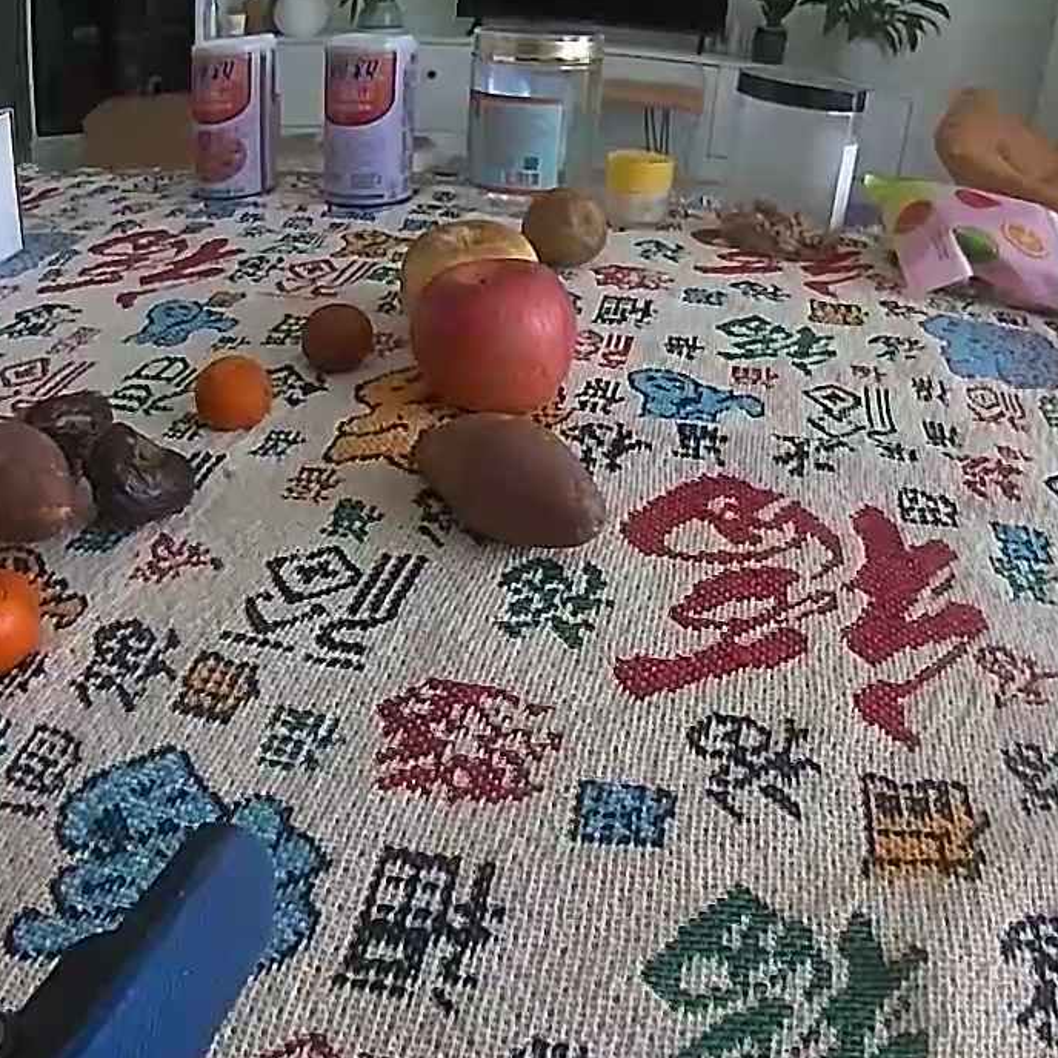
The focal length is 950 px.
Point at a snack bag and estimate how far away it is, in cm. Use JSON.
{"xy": [1034, 259], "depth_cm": 55.2}
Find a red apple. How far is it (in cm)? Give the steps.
Pixel: (495, 328)
Endpoints: (412, 336), (575, 336)
Size in pixels = 575 - 412 = 163 px
Physical size ≈ 6.4 cm
Depth = focal length · physical size / size in pixels = 950 · 6.4 / 163 = 37.3 cm
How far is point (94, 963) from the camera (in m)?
0.072
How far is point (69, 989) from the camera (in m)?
0.068
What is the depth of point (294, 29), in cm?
264.7
